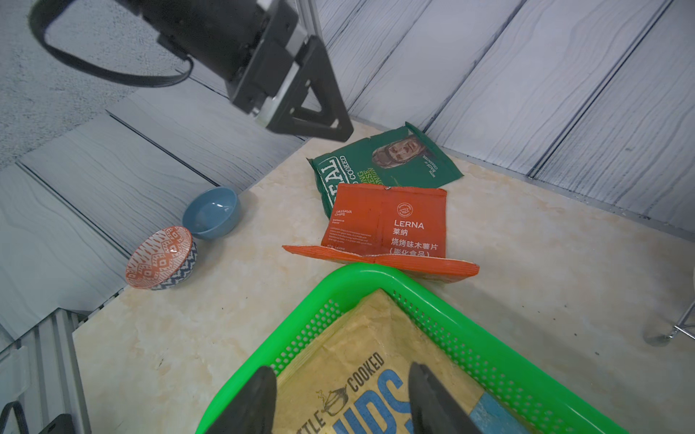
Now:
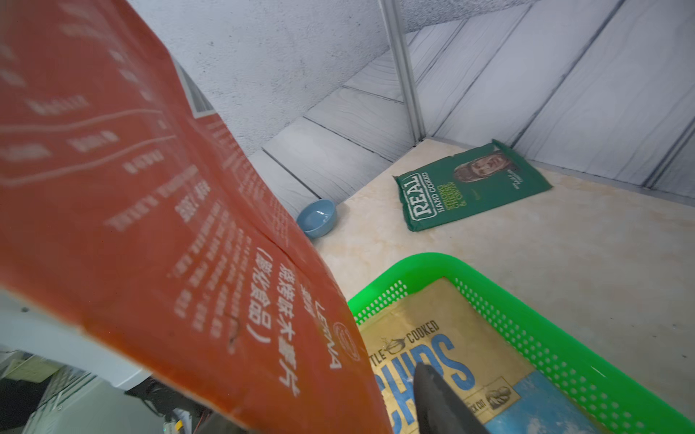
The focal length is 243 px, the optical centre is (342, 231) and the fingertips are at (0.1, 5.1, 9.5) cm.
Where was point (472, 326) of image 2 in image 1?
[417, 348]
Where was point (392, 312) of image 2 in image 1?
[325, 345]
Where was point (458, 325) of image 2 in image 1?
[403, 351]
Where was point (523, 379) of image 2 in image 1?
[475, 407]
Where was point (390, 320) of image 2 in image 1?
[324, 360]
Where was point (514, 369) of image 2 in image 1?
[465, 395]
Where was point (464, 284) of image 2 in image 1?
[401, 295]
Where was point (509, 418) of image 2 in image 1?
out of view
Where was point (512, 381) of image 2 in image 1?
[466, 411]
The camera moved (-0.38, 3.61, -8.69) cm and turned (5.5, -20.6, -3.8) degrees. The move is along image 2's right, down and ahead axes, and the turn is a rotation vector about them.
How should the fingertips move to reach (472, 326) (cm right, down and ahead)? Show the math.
Match in image 1: (417, 348)
Lens distortion: small
With the camera's turn undone = (417, 348) rotated by (-5.5, 20.6, 3.8) degrees = (527, 417)
Disparity in y = 417 - 326 = 91 px
Pixels from centre = 417 - 231 = 186 px
Depth = (focal length * move down - pixels from centre * move ahead) / disparity = (243 * 3.61 - 186 * (-8.69)) / 91 = (877.23 - (-1616.34)) / 91 = 2493.57 / 91 = 27.4 cm
Right of the camera ~ 14.6 cm
Down from the camera ~ 10.0 cm
Offset = (right, down, depth) - fingertips = (14.6, 10.0, 27.4) - (0.1, 5.1, 9.5) = (14.5, 4.9, 17.9) cm
Would closing now pinch that exact spot? no
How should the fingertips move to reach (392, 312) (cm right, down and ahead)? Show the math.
Match in image 1: (325, 345)
Lens distortion: small
With the camera's turn undone = (325, 345) rotated by (-5.5, 20.6, 3.8) degrees = (407, 381)
Disparity in y = 381 - 312 = 69 px
Pixels from centre = 381 - 231 = 150 px
Depth = (focal length * move down - pixels from centre * move ahead) / disparity = (243 * 3.61 - 150 * (-8.69)) / 69 = (877.23 - (-1303.5)) / 69 = 2180.73 / 69 = 31.6 cm
Right of the camera ~ 6.5 cm
Down from the camera ~ 9.8 cm
Offset = (right, down, depth) - fingertips = (6.5, 9.8, 31.6) - (0.1, 5.1, 9.5) = (6.4, 4.7, 22.1) cm
Would closing now pinch that exact spot? no
